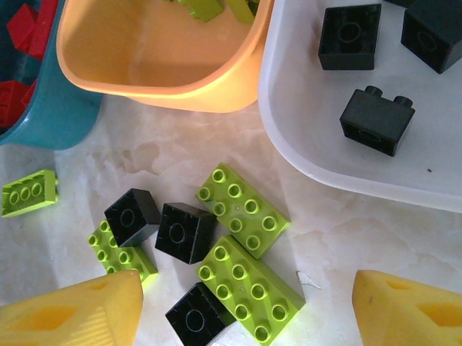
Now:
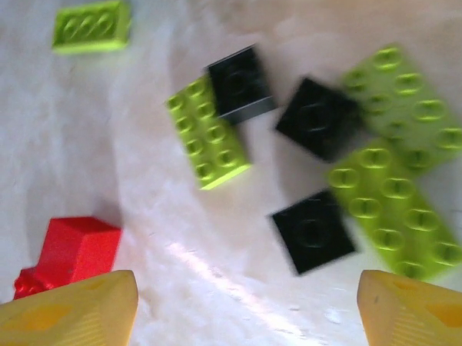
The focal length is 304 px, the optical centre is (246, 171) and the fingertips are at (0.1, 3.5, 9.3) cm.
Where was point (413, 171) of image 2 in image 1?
[253, 253]
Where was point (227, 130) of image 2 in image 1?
[131, 252]
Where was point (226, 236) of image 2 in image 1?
[152, 335]
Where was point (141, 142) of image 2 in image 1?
[80, 274]
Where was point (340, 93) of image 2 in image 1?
[188, 212]
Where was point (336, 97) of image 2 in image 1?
[187, 214]
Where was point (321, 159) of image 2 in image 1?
[188, 263]
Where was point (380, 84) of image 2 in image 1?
[221, 193]
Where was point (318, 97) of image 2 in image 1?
[178, 216]
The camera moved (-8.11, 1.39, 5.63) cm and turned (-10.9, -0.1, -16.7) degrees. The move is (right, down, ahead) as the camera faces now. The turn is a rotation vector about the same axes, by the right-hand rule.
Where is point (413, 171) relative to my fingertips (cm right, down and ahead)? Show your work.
Same point in image 1: (253, 253)
Lens distortion: small
Corrected for the turn = (253, 253) rotated by (10.9, 0.1, 16.7) degrees = (238, 193)
Disparity in x = 238 - 413 = -175 px
Pixels from centre = 238 - 246 = -8 px
Depth = (focal length * move right - pixels from centre * move ahead) / disparity = (304 * (-8.11) - (-8) * 5.63) / (-175) = (-2465.44 - (-45.04)) / (-175) = -2420.4 / (-175) = 13.8 cm
Right of the camera = (x - centre x) * depth / focal length = (413 - 246) * 13.8 / 304 = 7.6 cm
Down from the camera = (y - centre y) * depth / focal length = (171 - 171) * 13.8 / 304 = 0.0 cm
From the fingertips = (right, down, depth) - fingertips = (7.6, 0.0, 13.8) - (0.1, 3.5, 9.3) = (7.5, -3.5, 4.5) cm
Between the fingers? no
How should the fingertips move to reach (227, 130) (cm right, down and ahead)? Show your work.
Same point in image 1: (131, 252)
Lens distortion: small
Corrected for the turn = (131, 252) rotated by (10.9, 0.1, 16.7) degrees = (124, 158)
Disparity in x = 124 - 227 = -103 px
Pixels from centre = 124 - 246 = -122 px
Depth = (focal length * move right - pixels from centre * move ahead) / disparity = (304 * (-8.11) - (-122) * 5.63) / (-103) = (-2465.44 - (-686.86)) / (-103) = -1778.58 / (-103) = 17.3 cm
Right of the camera = (x - centre x) * depth / focal length = (227 - 246) * 17.3 / 304 = -1.1 cm
Down from the camera = (y - centre y) * depth / focal length = (130 - 171) * 17.3 / 304 = -2.3 cm
From the fingertips = (right, down, depth) - fingertips = (-1.1, -2.3, 17.3) - (0.1, 3.5, 9.3) = (-1.2, -5.8, 8.0) cm
Between the fingers? no
